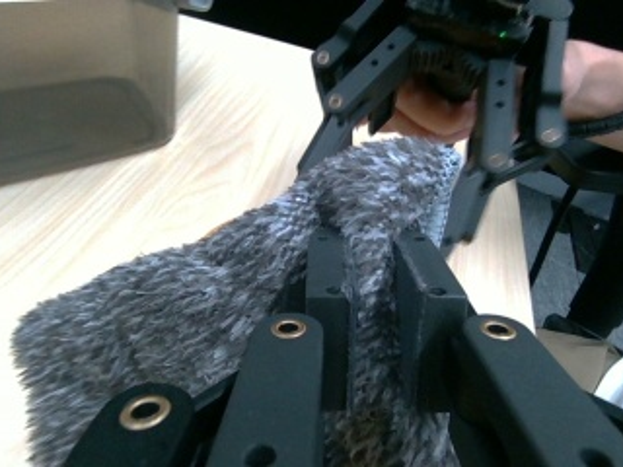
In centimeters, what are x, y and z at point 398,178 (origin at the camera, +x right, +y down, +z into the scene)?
(2.3, -1.5, 11.1)

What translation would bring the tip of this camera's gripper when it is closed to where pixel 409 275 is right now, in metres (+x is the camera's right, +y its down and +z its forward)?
(0.005, 0.001, -0.028)

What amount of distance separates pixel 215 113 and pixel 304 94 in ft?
0.33

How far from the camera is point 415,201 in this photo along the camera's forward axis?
11.2 centimetres

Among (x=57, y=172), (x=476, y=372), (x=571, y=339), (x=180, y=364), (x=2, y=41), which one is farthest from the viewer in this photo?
(x=571, y=339)

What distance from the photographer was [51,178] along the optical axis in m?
0.30

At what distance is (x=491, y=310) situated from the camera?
0.28 m

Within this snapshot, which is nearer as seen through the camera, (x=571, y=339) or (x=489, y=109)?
(x=489, y=109)

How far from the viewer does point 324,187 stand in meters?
0.11

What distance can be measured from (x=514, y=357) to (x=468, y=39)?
5.88 inches

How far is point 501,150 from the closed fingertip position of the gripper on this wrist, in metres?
0.07

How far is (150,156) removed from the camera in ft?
1.09

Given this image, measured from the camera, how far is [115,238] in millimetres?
273

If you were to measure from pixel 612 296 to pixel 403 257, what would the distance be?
0.46m

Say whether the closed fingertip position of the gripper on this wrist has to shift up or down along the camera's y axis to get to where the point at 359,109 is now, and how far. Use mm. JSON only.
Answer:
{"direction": "up", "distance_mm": 59}

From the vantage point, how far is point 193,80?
41.7cm

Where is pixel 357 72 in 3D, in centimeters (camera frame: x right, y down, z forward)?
(1.8, -6.3, 16.6)

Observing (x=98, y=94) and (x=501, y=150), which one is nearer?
(x=501, y=150)

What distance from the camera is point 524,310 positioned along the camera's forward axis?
0.918 ft

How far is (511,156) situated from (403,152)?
0.180 ft

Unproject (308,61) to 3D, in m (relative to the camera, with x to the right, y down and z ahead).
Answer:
(-0.003, -0.197, 0.484)

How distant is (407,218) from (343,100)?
0.07m

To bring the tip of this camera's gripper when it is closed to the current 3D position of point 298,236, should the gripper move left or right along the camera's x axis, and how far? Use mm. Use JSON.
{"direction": "left", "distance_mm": 18}

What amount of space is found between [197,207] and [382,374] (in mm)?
238

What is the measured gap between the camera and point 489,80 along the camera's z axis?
162 millimetres

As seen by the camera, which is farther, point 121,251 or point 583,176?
point 583,176

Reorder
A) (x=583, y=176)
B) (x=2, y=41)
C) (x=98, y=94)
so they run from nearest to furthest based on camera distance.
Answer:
(x=2, y=41)
(x=98, y=94)
(x=583, y=176)
